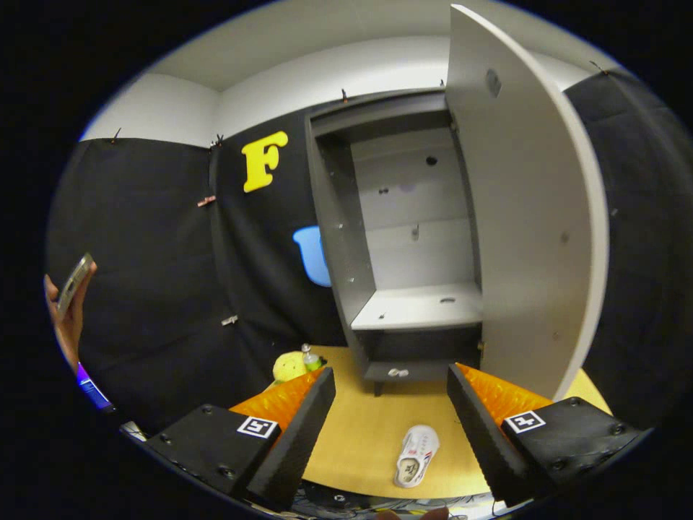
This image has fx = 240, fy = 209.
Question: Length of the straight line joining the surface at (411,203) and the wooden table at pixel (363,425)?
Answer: 31.9 inches

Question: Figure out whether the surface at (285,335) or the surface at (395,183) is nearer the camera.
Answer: The surface at (395,183)

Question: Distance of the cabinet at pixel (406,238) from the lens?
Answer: 29.7 inches

